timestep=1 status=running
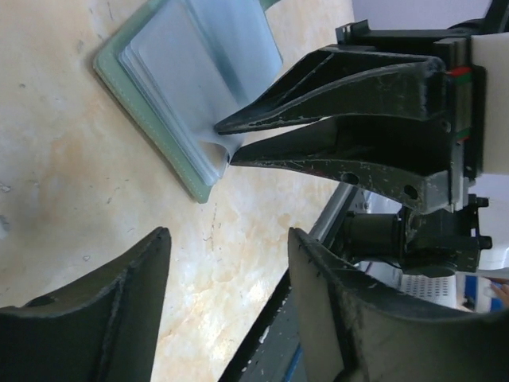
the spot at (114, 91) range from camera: 160 mm.
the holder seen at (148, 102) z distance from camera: 172 mm.
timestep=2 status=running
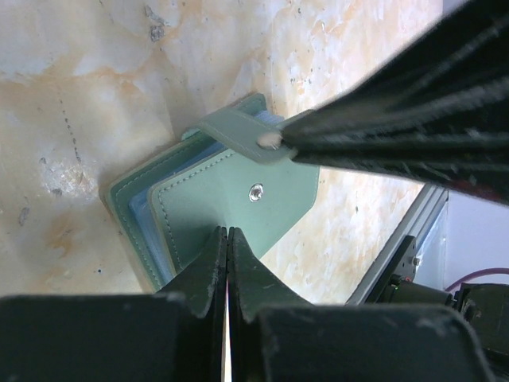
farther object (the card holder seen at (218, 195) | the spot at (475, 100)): The card holder seen at (218, 195).
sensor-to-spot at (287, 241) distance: 238 mm.
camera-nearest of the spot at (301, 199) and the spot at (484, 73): The spot at (484, 73).
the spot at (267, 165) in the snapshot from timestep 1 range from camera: 209 mm.
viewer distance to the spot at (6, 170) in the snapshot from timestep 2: 101 mm.
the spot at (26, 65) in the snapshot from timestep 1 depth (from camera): 128 mm.
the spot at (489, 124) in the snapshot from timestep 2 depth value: 85 mm.
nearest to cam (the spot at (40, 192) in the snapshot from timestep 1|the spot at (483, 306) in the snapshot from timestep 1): The spot at (40, 192) in the snapshot from timestep 1.
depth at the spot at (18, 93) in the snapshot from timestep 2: 100 mm.
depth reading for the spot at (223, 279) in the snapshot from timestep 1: 241 mm.
